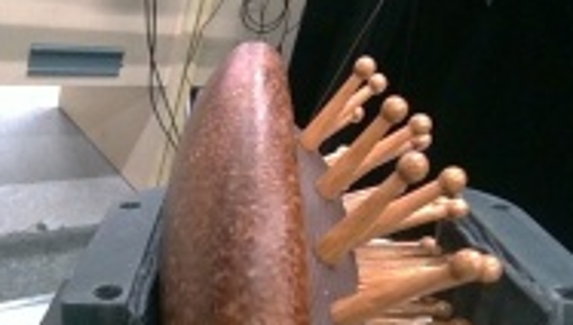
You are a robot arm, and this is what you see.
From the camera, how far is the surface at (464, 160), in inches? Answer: Looks like 57.7 inches.
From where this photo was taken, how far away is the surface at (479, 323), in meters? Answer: The camera is 0.092 meters from the surface at (479, 323).
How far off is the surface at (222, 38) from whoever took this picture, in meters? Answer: Roughly 1.585 meters from the viewpoint.
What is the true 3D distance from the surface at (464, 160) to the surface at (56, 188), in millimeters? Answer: ~965 millimeters
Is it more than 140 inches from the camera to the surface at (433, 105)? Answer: No
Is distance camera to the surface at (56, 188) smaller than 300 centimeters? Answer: Yes
